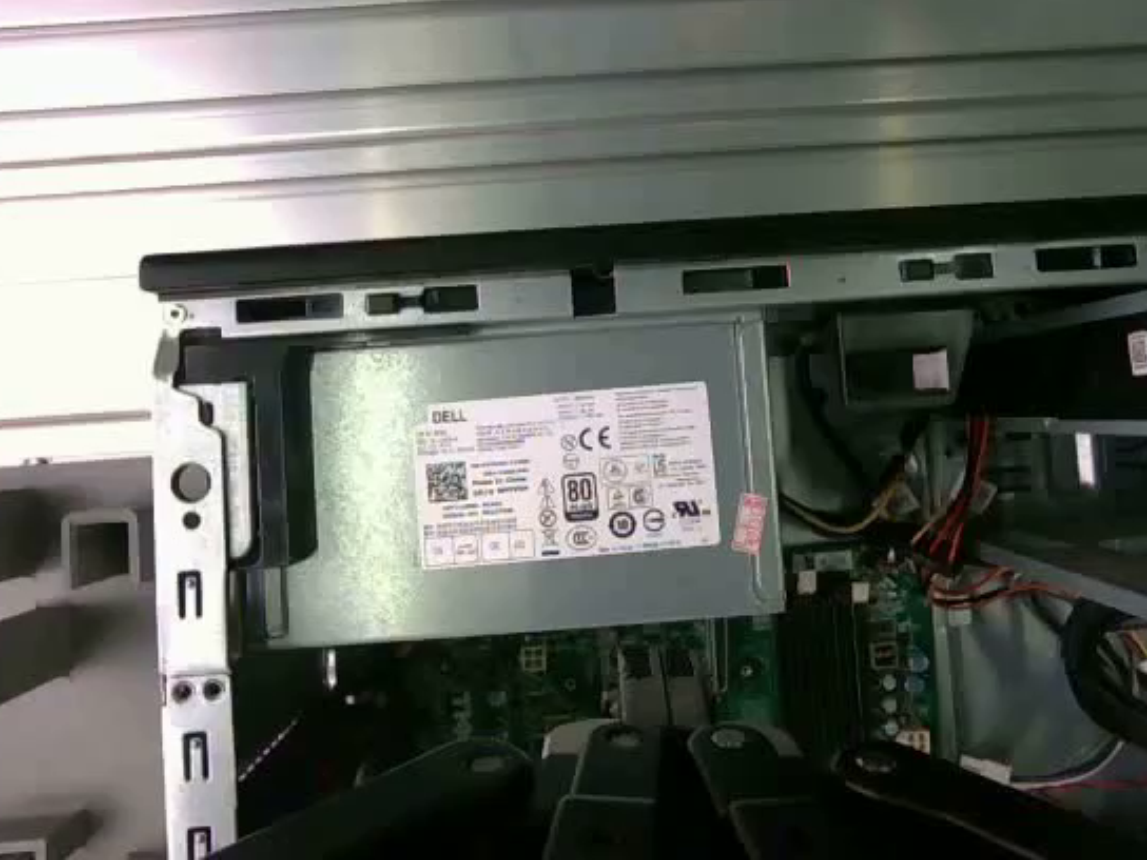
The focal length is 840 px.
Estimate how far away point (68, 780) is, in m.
0.354
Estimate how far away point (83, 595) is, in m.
0.359
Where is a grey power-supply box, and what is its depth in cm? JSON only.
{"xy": [540, 479], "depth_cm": 21.6}
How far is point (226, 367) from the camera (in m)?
0.205
